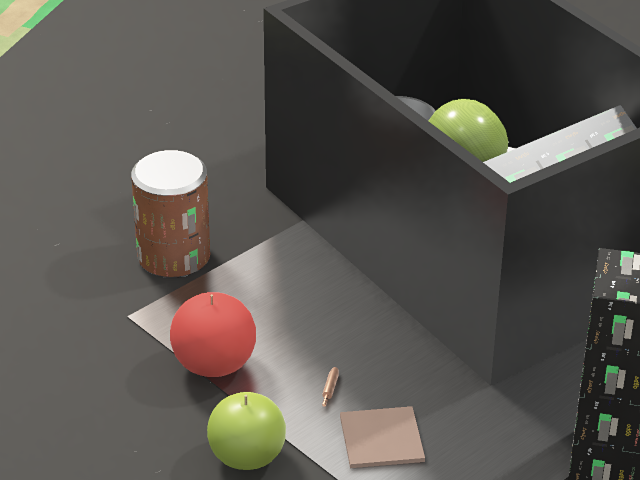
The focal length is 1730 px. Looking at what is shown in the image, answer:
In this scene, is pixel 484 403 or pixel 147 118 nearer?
pixel 484 403

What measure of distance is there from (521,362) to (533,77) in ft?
1.123

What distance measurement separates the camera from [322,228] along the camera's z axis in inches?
69.95

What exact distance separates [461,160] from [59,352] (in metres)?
0.431

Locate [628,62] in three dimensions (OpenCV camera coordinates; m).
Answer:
(0.298, -0.171, 1.667)

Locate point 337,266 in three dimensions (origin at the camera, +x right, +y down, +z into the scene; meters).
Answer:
(0.018, 0.027, 1.745)

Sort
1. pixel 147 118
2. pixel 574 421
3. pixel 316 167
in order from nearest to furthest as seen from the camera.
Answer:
1. pixel 574 421
2. pixel 316 167
3. pixel 147 118

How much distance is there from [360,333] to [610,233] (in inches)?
10.17

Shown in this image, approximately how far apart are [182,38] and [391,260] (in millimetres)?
550

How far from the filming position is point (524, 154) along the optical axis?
5.280ft

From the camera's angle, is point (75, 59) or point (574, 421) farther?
point (75, 59)

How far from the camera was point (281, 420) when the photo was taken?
1502 mm

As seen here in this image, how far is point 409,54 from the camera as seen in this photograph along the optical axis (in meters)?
1.857

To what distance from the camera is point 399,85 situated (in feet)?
6.145

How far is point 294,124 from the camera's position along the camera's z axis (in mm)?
1749

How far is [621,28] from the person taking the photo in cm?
212.5

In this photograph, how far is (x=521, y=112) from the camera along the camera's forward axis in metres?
1.843

